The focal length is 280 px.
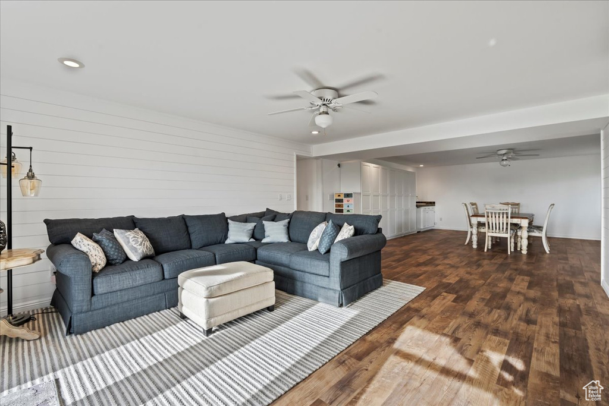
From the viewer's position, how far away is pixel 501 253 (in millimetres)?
5605

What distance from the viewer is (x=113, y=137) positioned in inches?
137

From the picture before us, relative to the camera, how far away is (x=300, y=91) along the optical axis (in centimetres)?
259

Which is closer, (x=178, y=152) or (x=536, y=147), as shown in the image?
(x=178, y=152)

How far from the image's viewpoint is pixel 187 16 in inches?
71.6

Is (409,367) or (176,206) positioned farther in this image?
(176,206)

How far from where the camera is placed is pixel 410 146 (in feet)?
16.3

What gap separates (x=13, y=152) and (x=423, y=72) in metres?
4.06

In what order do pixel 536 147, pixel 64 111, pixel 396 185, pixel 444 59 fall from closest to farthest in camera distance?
pixel 444 59 < pixel 64 111 < pixel 536 147 < pixel 396 185

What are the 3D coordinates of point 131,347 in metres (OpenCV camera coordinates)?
(-1.33, 1.11, 2.17)

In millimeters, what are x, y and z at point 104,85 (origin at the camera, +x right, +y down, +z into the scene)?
(-2072, -1223, 2928)

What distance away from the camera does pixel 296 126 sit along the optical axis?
15.0 ft

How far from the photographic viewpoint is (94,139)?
3.33 meters

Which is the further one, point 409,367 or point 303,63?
point 303,63

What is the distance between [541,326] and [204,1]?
3.60m

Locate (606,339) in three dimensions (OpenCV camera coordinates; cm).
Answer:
(238, 107, 221)

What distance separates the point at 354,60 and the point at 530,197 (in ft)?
27.0

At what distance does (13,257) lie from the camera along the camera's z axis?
6.59ft

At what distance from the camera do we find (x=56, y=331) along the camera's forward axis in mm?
2420

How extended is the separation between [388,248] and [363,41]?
4833 mm

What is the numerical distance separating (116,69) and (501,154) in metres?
7.33

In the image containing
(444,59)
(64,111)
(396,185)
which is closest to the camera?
(444,59)

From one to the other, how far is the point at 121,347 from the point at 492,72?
12.9ft
